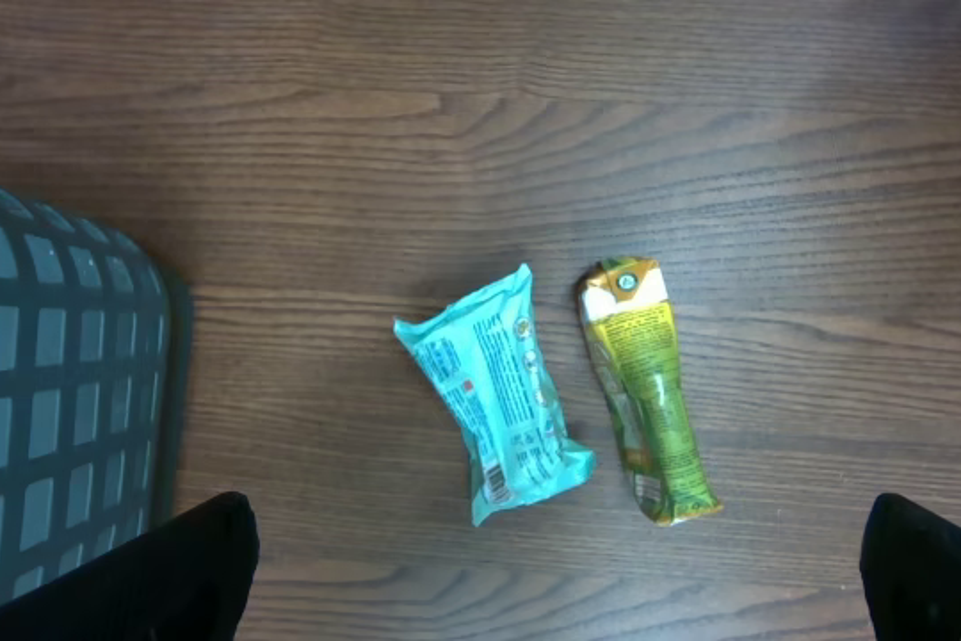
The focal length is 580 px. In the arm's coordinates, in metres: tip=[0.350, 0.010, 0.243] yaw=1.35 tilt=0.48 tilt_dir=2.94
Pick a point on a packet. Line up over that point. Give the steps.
Packet: at (472, 348)
Spot straight below the gripper: (550, 393)
Offset right in the image ≈ -0.043 m
Offset up in the image ≈ 0.024 m
Image right, in the arm's axes = (cos(yaw), sin(yaw)) = (cos(1.35), sin(1.35)) = (0.219, 0.976)
Image up, in the arm's axes = (-sin(yaw), cos(yaw)) = (-0.976, 0.219)
Move = offset right * image right + offset up * image up = -0.043 * (0.219, 0.976) + 0.024 * (-0.976, 0.219) = (-0.033, -0.037) m
Target = tip + move = (0.350, 0.010) + (-0.033, -0.037) = (0.317, -0.027) m
Distance to move = sqrt((-0.033)^2 + (-0.037)^2) = 0.050 m
Lined up before the move (within 0.02 m)? 0.050 >= 0.02, so no
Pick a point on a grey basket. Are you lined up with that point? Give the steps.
Grey basket: at (73, 291)
Spot straight below the gripper: (550, 393)
Offset right in the image ≈ -0.198 m
Offset up in the image ≈ 0.047 m
Image right, in the arm's axes = (cos(yaw), sin(yaw)) = (cos(1.35), sin(1.35)) = (0.219, 0.976)
Image up, in the arm's axes = (-sin(yaw), cos(yaw)) = (-0.976, 0.219)
Move = offset right * image right + offset up * image up = -0.198 * (0.219, 0.976) + 0.047 * (-0.976, 0.219) = (-0.089, -0.183) m
Target = tip + move = (0.350, 0.010) + (-0.089, -0.183) = (0.261, -0.173) m
Distance to move = sqrt((-0.089)^2 + (-0.183)^2) = 0.203 m
Lined up (within 0.02 m)? 0.203 >= 0.02, so no
